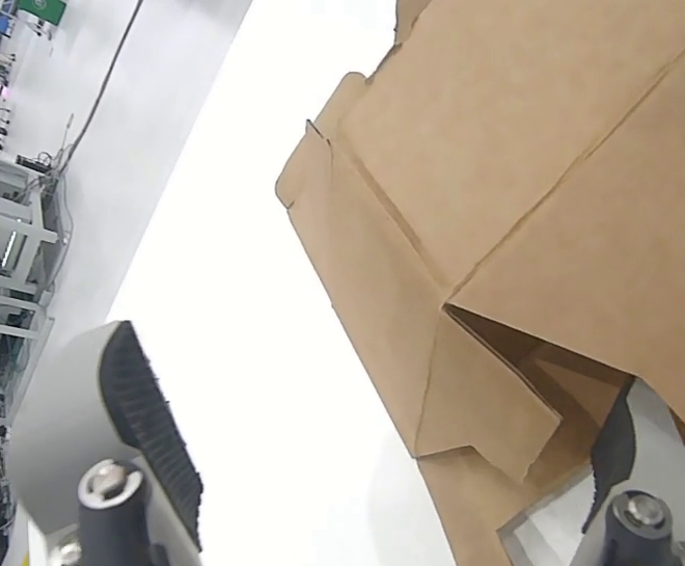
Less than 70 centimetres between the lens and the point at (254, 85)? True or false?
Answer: True
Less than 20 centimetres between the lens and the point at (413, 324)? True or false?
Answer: True
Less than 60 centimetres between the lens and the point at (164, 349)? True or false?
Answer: True
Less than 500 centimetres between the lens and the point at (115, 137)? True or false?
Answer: True
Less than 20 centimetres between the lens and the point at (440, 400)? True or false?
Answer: True
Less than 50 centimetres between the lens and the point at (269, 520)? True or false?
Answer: True
